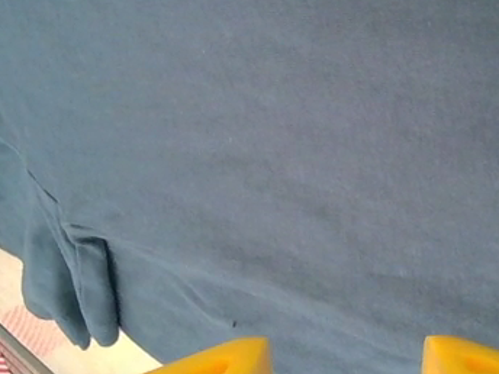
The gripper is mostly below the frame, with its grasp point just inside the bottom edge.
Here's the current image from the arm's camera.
<question>Forward gap along the approach axis between gripper tips and the flat t-shirt at pixel (x=430, y=90)? A rough figure will do.</question>
<answer>5 cm</answer>
<question>To center the flat t-shirt at pixel (x=430, y=90) on the gripper's axis, what sideways and vertical motion is required? A rough figure will do.</question>
<answer>right 2 cm; up 3 cm</answer>
